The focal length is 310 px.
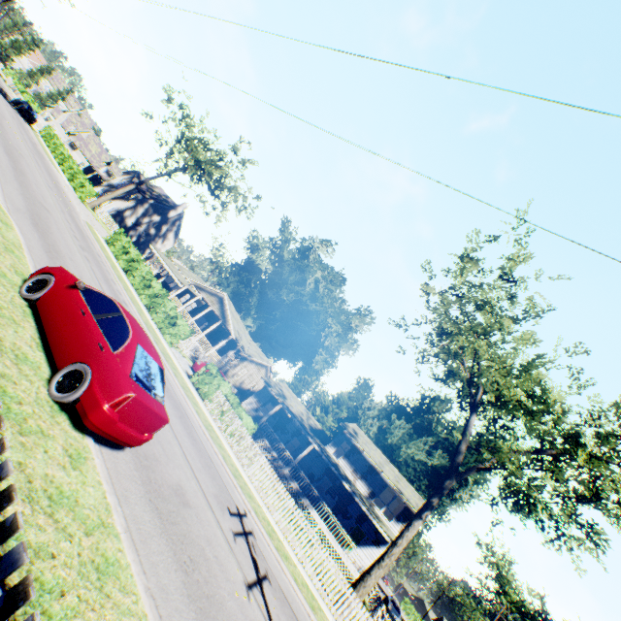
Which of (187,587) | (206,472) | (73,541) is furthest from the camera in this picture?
(206,472)

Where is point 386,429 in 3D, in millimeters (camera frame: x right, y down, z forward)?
(11652, 18184, 47500)

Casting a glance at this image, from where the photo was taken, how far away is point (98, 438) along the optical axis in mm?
6074

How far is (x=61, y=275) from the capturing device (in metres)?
7.12

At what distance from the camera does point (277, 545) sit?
477 inches

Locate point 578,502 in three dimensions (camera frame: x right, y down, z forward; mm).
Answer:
(11584, 8274, 13406)

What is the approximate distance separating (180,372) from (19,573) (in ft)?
54.0

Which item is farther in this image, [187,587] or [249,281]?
[249,281]

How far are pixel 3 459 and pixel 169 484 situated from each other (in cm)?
449

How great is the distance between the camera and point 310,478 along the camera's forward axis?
31406 millimetres

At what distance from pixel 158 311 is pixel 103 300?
18702 millimetres

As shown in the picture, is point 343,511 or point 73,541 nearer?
point 73,541

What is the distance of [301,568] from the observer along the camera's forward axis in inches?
523

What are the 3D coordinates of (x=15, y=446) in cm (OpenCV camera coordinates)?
(-377, 174, 396)

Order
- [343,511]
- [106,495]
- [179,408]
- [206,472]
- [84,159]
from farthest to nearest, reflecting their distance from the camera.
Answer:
[84,159]
[343,511]
[179,408]
[206,472]
[106,495]

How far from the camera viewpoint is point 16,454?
3895 mm

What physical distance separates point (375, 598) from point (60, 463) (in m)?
31.7

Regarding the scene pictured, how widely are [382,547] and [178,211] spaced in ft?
180

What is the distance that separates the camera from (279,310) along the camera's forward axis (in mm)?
69250

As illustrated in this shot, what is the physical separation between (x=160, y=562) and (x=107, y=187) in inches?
2468

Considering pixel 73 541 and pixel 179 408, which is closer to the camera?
pixel 73 541

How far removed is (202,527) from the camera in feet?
24.7

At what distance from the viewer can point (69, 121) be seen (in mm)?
71188
